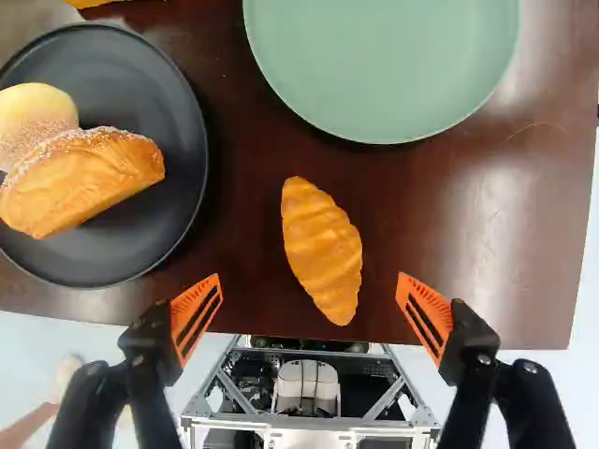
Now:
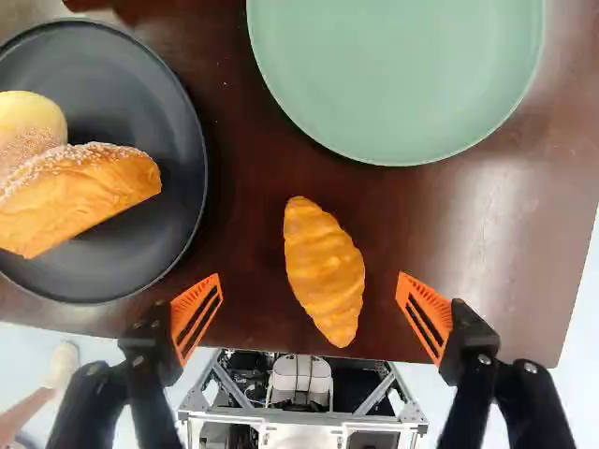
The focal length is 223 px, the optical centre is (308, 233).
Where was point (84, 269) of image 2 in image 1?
[89, 256]
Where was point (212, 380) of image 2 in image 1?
[216, 386]
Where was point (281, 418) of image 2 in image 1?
[286, 424]
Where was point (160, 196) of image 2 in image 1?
[163, 184]
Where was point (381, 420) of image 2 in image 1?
[391, 425]
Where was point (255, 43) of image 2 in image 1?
[251, 38]
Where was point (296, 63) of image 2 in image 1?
[289, 54]
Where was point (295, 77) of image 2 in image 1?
[289, 66]
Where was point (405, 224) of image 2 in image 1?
[401, 203]
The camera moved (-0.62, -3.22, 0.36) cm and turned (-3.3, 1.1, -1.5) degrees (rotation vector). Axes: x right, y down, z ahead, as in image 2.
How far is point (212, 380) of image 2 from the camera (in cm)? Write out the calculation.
In image 1: (216, 386)
Lens distortion: small
Without the rotation = (216, 386) rotated by (3.3, -1.1, 1.5) degrees = (211, 367)
Shift in y = 367 - 380 = -13 px
Pixels from centre = 367 - 233 = 134 px
Depth = (focal length * move down - pixels from centre * move ahead) / shift = (223 * (-3.22) - 134 * 0.36) / (-13) = (-718.06 - 48.24) / (-13) = -766.3 / (-13) = 58.9 cm
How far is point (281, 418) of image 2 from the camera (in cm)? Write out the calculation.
In image 1: (286, 424)
Lens distortion: small
Without the rotation = (286, 424) rotated by (3.3, -1.1, 1.5) degrees = (278, 402)
Shift in y = 402 - 418 = -16 px
Pixels from centre = 402 - 233 = 169 px
Depth = (focal length * move down - pixels from centre * move ahead) / shift = (223 * (-3.22) - 169 * 0.36) / (-16) = (-718.06 - 60.84) / (-16) = -778.9 / (-16) = 48.7 cm
